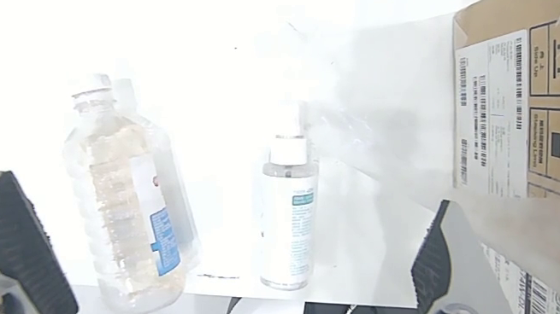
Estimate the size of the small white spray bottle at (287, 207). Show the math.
Physical size ≈ 14.2 cm
Edges: (283, 289), (293, 102)
Size in pixels = √((293 − 283)² + (289 − 102)²) = 187 px
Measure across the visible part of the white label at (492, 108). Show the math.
Physical size ≈ 8.9 cm
Edges: (492, 40), (492, 194)
Size in pixels = 194 − 40 = 154 px
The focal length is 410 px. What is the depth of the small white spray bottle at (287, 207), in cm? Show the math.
Distance = focal length × physical size / size in pixels = 410 × 14.2 / 187 = 31.1 cm
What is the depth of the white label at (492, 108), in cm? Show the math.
Distance = focal length × physical size / size in pixels = 410 × 8.9 / 154 = 23.7 cm
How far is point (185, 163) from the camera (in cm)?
34.0
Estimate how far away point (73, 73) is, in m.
0.338
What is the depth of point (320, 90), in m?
0.313
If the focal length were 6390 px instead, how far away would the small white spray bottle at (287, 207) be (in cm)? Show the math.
Distance = focal length × physical size / size in pixels = 6390 × 14.2 / 187 = 485.2 cm
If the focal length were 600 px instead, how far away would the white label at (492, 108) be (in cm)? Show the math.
Distance = focal length × physical size / size in pixels = 600 × 8.9 / 154 = 34.7 cm
